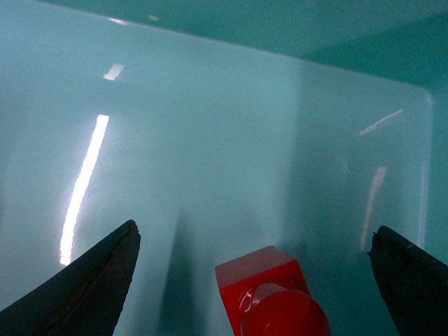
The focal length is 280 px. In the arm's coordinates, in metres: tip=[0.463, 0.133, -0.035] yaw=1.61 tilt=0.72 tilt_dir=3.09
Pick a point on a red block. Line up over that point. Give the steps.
Red block: at (268, 301)
Going straight down, the gripper lands at: (242, 235)
Offset right in the picture ~ 0.002 m
Offset up in the picture ~ -0.018 m
Picture right, in the arm's axes = (cos(yaw), sin(yaw)) = (cos(1.61), sin(1.61)) = (-0.039, 0.999)
Picture up, in the arm's axes = (-sin(yaw), cos(yaw)) = (-0.999, -0.039)
Move = offset right * picture right + offset up * picture up = 0.002 * (-0.039, 0.999) + (-0.018) * (-0.999, -0.039) = (0.018, 0.003) m
Goal = tip + move = (0.463, 0.133) + (0.018, 0.003) = (0.481, 0.136) m
Length of the move = sqrt(0.018**2 + 0.003**2) = 0.018 m
Lined up already (within 0.02 m)? 0.018 < 0.02, so yes
